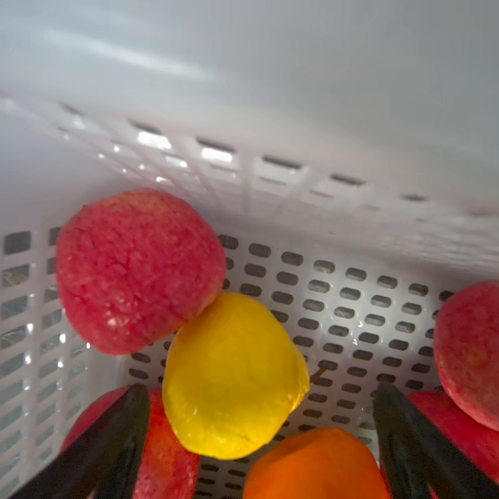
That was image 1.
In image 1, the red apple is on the left.
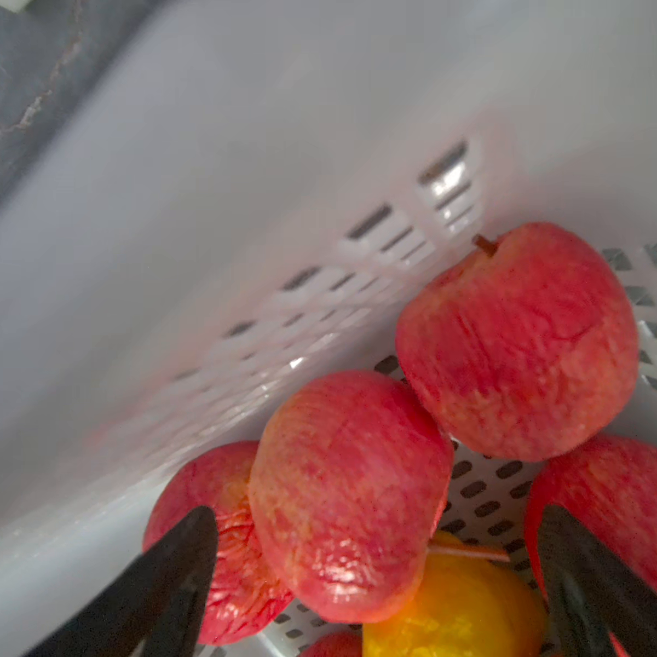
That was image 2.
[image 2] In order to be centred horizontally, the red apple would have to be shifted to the left.
